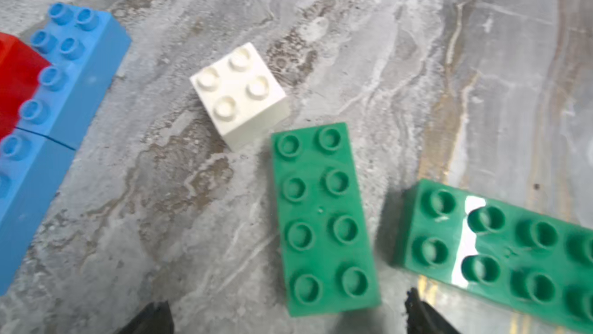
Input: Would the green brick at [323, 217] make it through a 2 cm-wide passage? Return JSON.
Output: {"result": false}
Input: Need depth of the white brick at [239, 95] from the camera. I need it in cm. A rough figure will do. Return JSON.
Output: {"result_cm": 13}
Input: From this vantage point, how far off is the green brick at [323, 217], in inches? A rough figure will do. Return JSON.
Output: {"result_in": 4}
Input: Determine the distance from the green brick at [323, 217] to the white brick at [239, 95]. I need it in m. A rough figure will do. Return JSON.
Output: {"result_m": 0.06}
